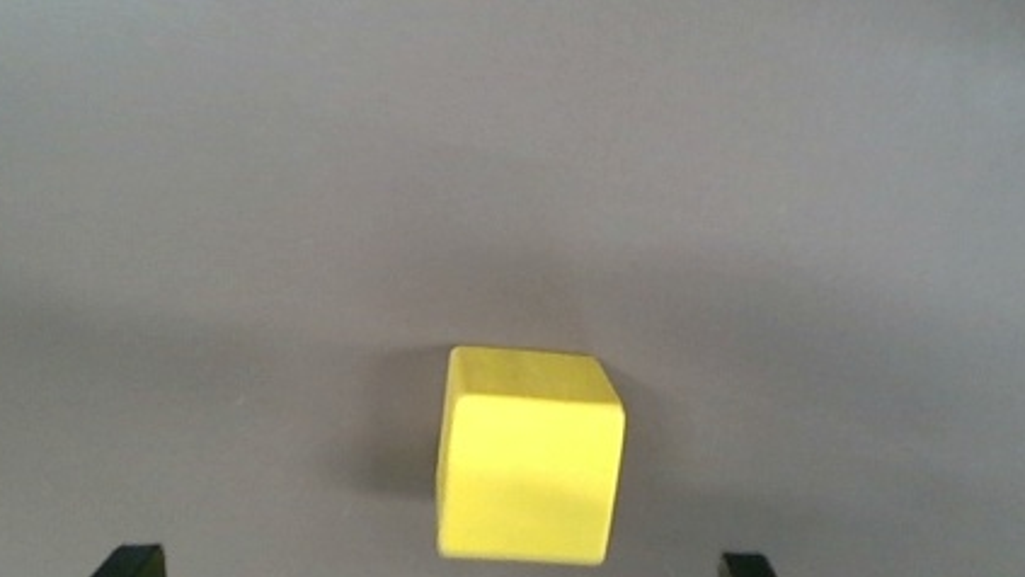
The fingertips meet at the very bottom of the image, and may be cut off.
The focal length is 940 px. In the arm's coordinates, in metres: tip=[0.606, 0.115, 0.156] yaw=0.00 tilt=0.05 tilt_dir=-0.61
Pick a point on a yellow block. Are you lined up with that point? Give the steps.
Yellow block: pixel (536, 418)
Going straight down, the gripper lands at: (455, 388)
Offset right in the picture ≈ 0.023 m
Offset up in the picture ≈ -0.007 m
Picture right, in the arm's axes = (cos(yaw), sin(yaw)) = (cos(0.00), sin(0.00)) = (1.000, 0.000)
Picture up, in the arm's axes = (-sin(yaw), cos(yaw)) = (0.000, 1.000)
Move = offset right · picture right + offset up · picture up = 0.023 · (1.000, 0.000) + (-0.007) · (0.000, 1.000) = (0.023, -0.007) m
Target = tip + move = (0.606, 0.115) + (0.023, -0.007) = (0.629, 0.108) m
Length of the move = √(0.023² + (-0.007)²) = 0.024 m
Lined up (within 0.02 m)? 0.024 ≥ 0.02, so no
